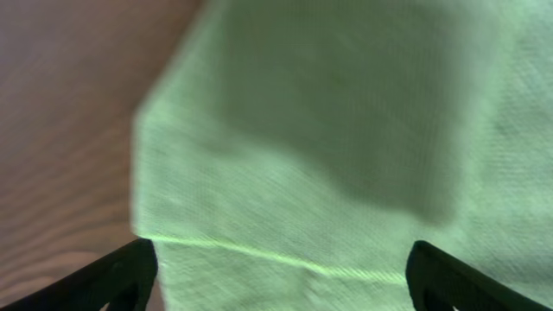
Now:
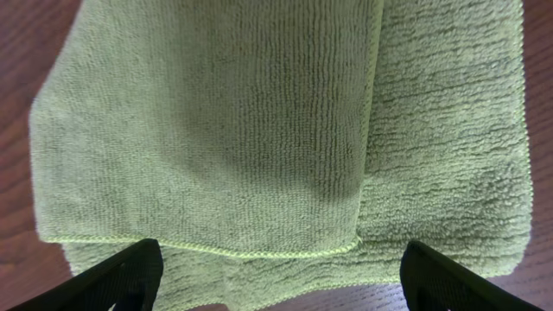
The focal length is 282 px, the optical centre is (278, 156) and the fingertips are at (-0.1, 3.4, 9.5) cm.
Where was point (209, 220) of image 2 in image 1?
[302, 233]
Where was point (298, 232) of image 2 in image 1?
[396, 254]
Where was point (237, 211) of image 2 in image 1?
[334, 226]
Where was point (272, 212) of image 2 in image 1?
[371, 231]
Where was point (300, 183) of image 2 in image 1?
[404, 204]
